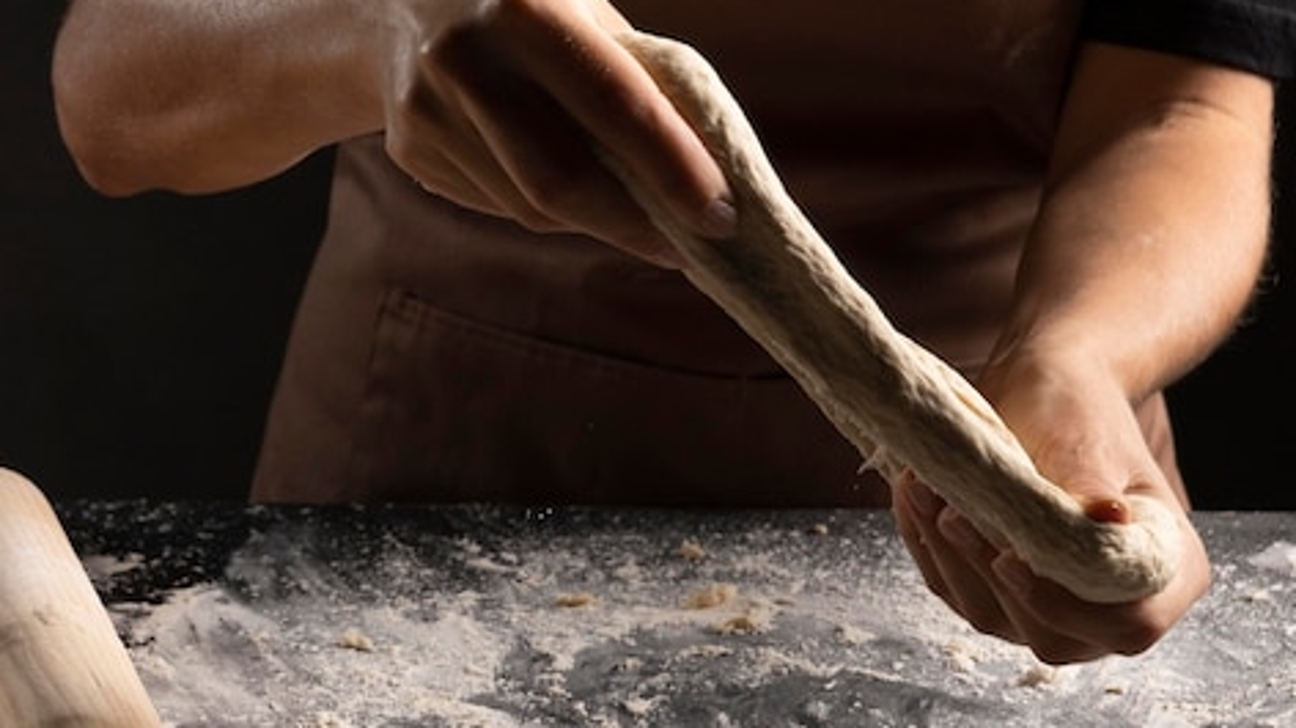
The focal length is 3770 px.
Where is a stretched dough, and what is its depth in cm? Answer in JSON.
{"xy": [882, 358], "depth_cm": 162.5}
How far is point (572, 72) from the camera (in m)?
1.548
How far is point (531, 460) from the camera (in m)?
2.172
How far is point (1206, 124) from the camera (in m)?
2.115
